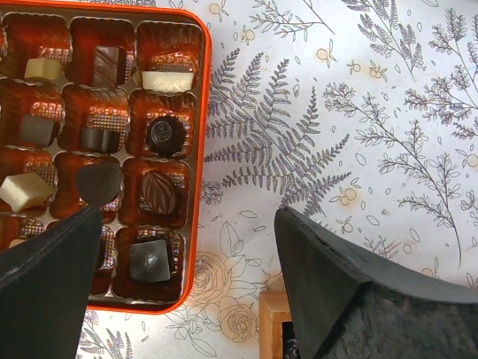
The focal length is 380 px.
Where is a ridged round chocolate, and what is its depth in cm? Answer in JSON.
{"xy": [165, 132], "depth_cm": 26.7}
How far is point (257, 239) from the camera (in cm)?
28.0
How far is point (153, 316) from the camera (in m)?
0.277
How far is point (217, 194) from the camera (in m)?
0.283
